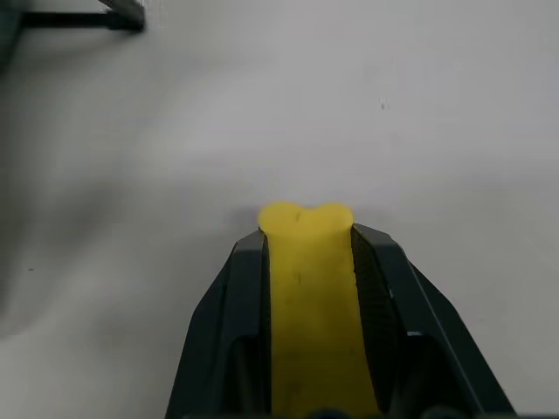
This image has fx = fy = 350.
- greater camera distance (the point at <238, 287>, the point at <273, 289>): the point at <273, 289>
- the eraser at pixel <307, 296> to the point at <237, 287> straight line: 28 mm
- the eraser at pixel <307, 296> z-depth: 90 mm
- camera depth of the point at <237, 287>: 68 mm
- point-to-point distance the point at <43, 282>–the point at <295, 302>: 73 mm
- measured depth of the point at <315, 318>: 87 mm
